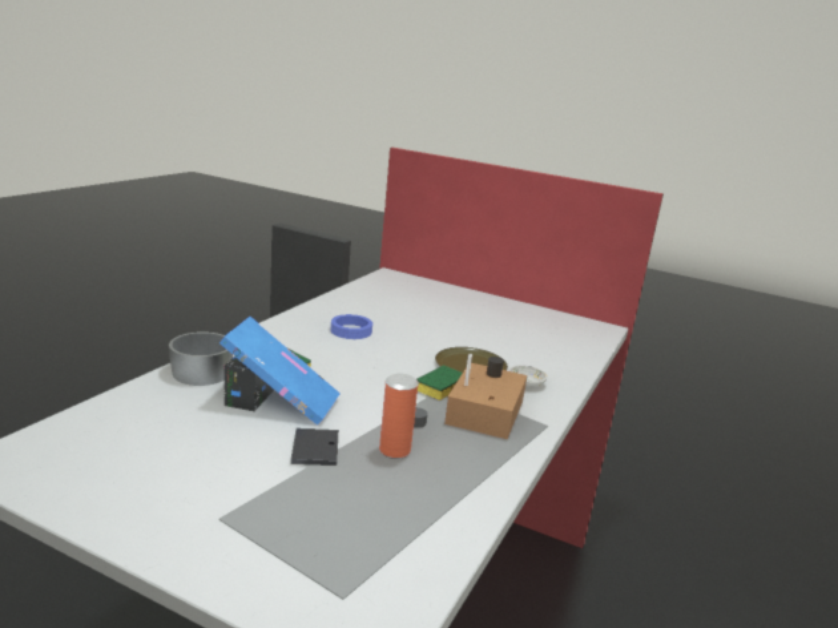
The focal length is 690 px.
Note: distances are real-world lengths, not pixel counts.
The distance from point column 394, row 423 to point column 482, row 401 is 19.8 cm.
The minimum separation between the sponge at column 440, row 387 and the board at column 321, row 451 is 23.0 cm.
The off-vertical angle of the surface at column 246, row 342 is 56°.
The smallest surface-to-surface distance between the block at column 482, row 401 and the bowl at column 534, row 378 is 4.8 cm.
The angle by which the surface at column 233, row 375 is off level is 90°.
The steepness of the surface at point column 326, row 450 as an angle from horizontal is 1°.
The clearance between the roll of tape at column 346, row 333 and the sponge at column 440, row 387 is 24.2 cm.
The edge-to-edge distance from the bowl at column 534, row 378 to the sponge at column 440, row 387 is 9.6 cm.
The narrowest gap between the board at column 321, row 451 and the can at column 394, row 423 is 6.8 cm.
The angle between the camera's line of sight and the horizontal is 21°.
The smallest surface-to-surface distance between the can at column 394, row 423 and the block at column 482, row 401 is 11.1 cm.
